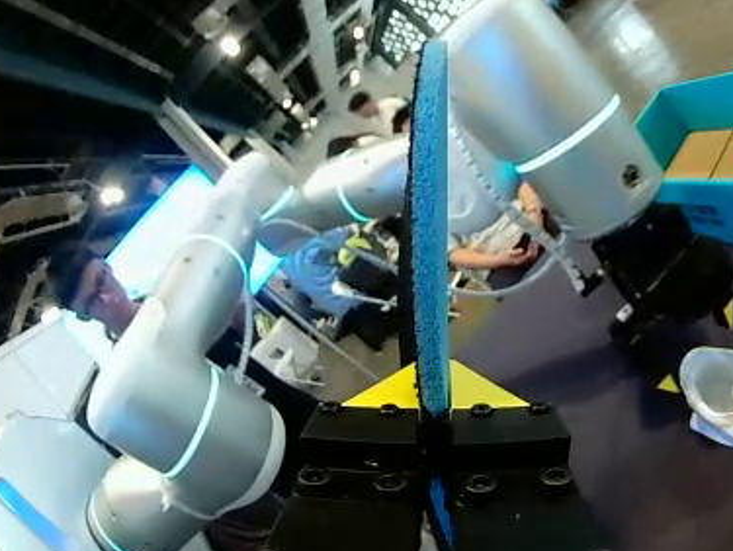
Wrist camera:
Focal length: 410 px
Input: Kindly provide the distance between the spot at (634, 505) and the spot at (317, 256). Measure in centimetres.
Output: About 298.9 centimetres
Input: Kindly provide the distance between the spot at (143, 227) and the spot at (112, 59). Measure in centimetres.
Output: About 502.5 centimetres
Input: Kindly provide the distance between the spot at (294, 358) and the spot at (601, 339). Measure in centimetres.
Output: About 419.7 centimetres
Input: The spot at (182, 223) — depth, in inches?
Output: About 68.9 inches
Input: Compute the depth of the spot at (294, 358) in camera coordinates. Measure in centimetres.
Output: About 455.1 centimetres
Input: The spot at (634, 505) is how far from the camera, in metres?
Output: About 0.373 metres
